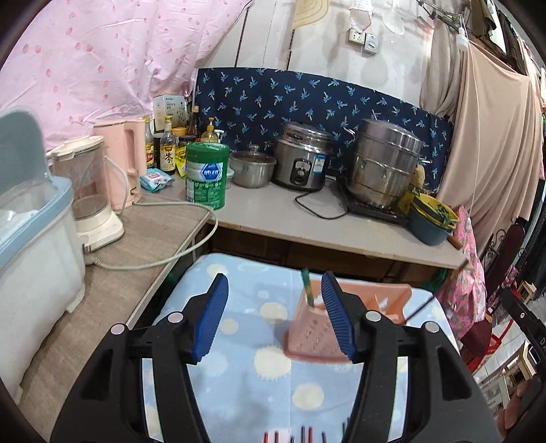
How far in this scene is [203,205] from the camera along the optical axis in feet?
1.851

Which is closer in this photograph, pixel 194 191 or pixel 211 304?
pixel 211 304

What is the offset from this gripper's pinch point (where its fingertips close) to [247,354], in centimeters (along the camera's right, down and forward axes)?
(-4.3, 18.8, 16.6)

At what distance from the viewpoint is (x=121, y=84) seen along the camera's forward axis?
1.400ft

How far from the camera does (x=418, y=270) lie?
726 mm

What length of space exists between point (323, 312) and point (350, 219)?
0.543m

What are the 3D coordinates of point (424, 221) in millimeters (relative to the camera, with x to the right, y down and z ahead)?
(569, 1, 646)

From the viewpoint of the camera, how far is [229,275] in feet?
1.491

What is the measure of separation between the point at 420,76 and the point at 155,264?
1.525 meters

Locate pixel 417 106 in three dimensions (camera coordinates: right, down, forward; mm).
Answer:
(861, -687, 897)

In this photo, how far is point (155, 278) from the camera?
1.056 ft

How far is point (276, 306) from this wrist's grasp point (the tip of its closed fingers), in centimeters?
30.1

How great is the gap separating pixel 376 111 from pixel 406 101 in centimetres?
29.9

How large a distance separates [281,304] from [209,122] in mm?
821

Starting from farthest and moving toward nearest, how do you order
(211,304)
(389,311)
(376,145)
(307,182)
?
(307,182)
(376,145)
(389,311)
(211,304)

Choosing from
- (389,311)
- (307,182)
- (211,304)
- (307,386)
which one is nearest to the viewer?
(211,304)

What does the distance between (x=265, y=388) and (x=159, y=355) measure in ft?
0.949

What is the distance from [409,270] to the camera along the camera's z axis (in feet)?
2.389

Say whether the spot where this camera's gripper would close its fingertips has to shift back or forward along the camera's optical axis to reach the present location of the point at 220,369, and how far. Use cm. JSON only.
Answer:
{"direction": "forward", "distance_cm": 13.3}

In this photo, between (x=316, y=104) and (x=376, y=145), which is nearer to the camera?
(x=376, y=145)

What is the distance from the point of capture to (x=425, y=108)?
86.2 cm

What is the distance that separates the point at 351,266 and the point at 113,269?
73.8 cm

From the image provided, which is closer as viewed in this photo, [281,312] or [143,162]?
[281,312]

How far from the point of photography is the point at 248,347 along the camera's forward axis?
0.308m

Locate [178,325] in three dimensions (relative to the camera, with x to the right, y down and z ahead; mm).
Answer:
(-37, 41, 69)

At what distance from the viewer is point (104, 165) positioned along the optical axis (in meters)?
0.356

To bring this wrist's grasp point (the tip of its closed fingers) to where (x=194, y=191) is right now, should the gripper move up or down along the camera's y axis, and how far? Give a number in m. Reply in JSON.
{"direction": "up", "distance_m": 0.118}
